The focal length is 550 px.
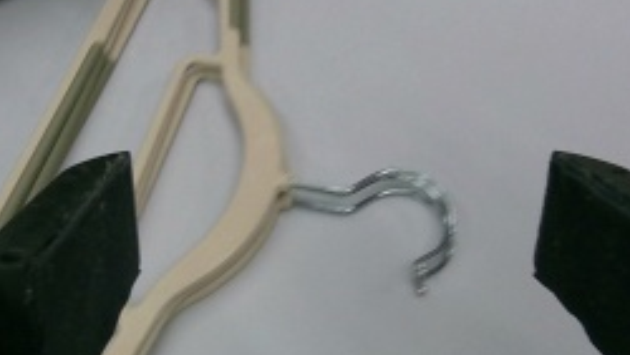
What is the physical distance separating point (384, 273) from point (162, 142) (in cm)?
13.1

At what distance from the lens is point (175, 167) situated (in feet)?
0.903

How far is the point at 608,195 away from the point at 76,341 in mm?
81

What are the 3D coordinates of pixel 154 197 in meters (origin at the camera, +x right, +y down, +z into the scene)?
(-0.078, 0.010, 0.265)

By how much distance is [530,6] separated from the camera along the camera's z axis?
355 mm

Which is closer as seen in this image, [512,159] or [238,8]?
[512,159]

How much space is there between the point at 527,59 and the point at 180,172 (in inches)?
8.35

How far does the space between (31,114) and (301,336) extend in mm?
190

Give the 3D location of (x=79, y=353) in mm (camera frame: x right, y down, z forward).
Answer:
(-33, 25, 76)

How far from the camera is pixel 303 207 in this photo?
26.4 cm

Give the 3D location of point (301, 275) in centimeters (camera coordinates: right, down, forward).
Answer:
(-0.7, 4.3, 24.5)

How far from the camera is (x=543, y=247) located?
101mm

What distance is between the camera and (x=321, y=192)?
26.9cm

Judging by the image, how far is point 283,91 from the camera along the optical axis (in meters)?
0.307

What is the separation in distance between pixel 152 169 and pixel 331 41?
0.134 m

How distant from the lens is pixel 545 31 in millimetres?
341

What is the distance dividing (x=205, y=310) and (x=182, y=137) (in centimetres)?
9.7

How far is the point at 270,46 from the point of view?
1.072 ft

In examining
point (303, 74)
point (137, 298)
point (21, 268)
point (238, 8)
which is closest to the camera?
point (21, 268)

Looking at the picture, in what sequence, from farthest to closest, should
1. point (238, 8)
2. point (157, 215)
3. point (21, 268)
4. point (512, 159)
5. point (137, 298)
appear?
point (238, 8) > point (512, 159) > point (157, 215) > point (137, 298) > point (21, 268)

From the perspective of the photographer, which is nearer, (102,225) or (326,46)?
(102,225)

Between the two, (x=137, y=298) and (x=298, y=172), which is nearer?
(x=137, y=298)

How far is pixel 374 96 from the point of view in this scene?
1.004 ft
